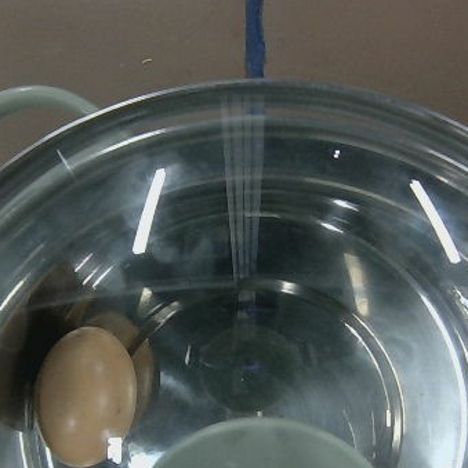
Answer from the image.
would the egg near (87, 384) be more than 0.92 inches across
Yes or no?
Yes
Determine the length of the egg near (87, 384). A rough figure will do.
2 inches
